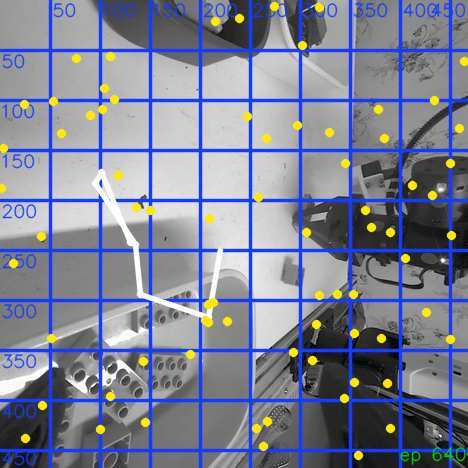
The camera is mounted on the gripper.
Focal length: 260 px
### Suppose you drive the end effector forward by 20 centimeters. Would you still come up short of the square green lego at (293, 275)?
yes

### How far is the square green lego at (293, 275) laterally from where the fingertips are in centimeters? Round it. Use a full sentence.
The lateral shift required before the jaws line up with the square green lego at (293, 275) is 16 centimeters to the right.

